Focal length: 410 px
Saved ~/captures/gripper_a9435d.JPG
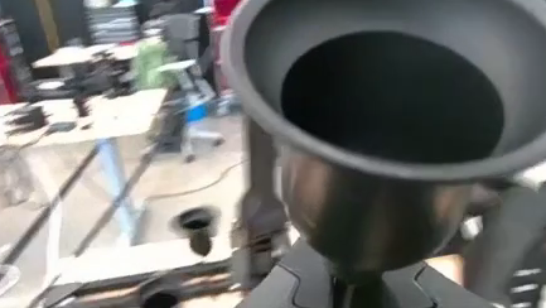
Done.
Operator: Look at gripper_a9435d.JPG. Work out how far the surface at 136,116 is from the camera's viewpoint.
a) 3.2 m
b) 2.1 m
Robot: b
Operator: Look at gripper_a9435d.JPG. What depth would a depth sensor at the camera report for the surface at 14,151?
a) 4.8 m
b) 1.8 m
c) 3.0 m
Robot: b
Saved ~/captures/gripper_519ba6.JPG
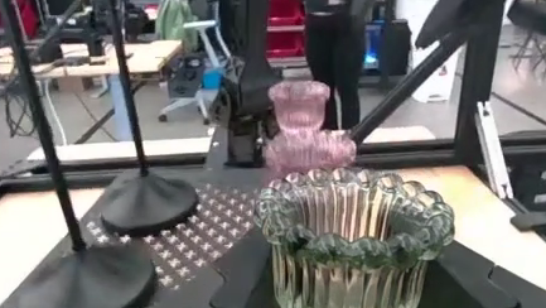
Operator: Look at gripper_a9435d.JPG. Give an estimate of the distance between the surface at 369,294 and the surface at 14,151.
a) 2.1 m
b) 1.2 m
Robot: a
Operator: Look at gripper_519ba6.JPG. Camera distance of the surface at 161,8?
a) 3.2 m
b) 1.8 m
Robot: a
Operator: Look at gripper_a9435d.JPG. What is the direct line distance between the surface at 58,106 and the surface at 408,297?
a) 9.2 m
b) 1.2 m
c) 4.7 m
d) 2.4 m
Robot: d
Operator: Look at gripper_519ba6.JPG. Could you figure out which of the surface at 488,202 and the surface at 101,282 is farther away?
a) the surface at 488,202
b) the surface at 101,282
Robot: a
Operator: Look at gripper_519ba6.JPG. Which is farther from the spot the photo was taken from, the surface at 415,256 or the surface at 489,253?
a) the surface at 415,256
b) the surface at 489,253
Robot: b
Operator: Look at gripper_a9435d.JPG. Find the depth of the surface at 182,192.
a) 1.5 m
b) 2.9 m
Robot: b
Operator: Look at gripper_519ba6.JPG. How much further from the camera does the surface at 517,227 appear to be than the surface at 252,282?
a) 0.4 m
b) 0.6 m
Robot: a
